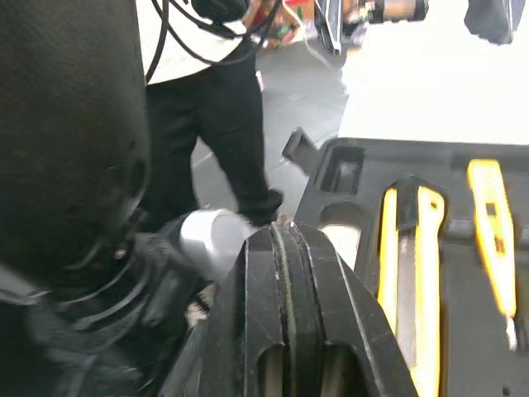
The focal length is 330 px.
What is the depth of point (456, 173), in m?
0.236
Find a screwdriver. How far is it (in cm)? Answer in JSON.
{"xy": [414, 206], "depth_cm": 20.4}
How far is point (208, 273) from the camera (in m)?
0.377
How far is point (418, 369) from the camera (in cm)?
14.1
